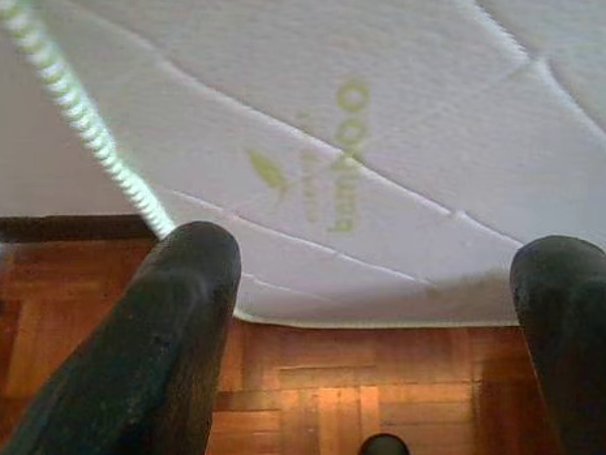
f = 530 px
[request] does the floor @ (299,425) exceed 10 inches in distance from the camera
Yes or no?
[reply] yes
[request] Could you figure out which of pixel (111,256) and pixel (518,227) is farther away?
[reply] pixel (111,256)
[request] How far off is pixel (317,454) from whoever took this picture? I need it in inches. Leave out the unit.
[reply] 25.2
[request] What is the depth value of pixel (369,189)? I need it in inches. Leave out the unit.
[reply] 12.0
